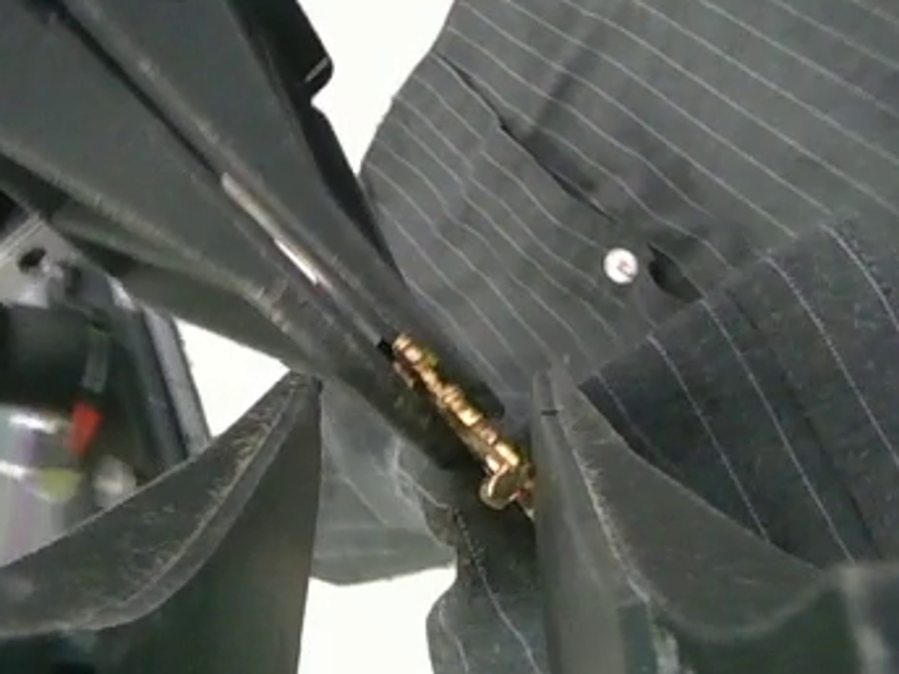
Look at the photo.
Euclidean distance to the garment at pixel (x=879, y=22) from fingertips (cm) = 22.9
